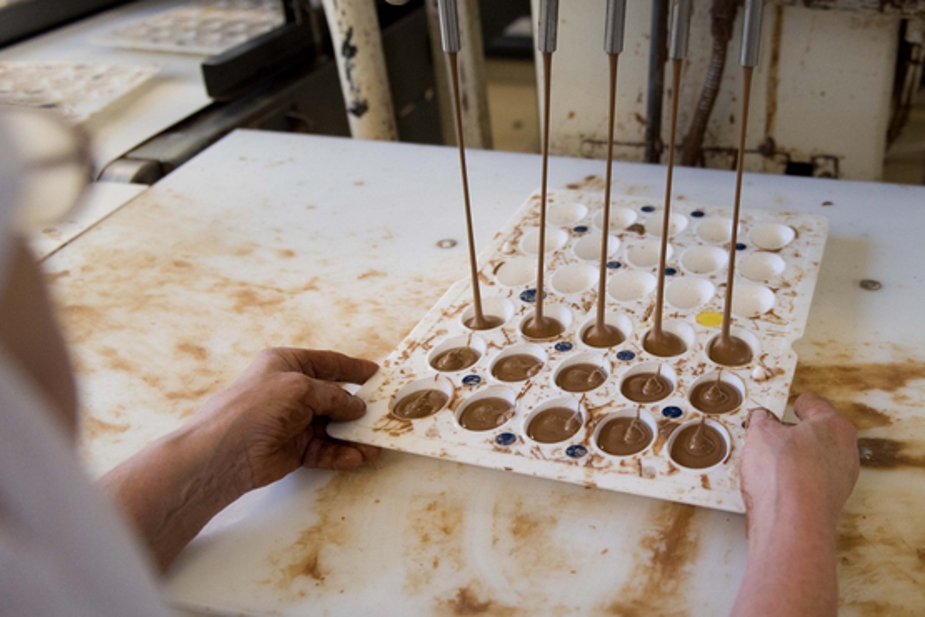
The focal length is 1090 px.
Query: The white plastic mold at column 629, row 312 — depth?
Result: 0.771 meters
